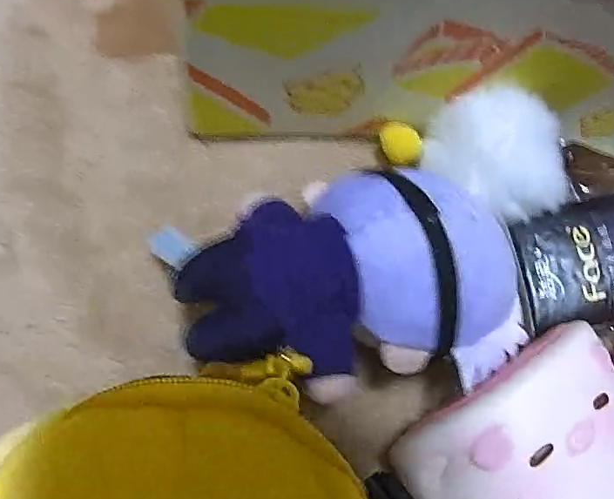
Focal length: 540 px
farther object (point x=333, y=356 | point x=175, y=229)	point x=175, y=229
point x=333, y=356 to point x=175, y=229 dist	0.081m
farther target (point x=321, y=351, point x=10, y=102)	point x=10, y=102
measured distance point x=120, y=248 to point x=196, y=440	0.109m
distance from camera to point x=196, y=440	0.091m
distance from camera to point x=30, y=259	0.175m
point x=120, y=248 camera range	0.183m
